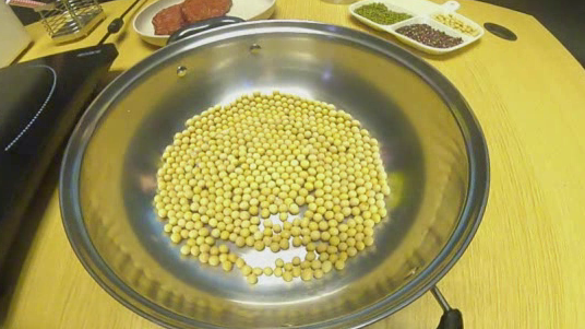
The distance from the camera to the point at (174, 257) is 202 millimeters.
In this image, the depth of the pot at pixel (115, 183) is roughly 217 millimeters.
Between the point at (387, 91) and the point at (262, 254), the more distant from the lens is the point at (387, 91).
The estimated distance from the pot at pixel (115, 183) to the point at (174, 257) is 72 millimeters.
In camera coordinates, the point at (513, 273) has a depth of 209 millimeters.
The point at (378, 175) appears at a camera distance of 246 millimeters.
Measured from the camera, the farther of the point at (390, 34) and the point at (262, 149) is the point at (390, 34).
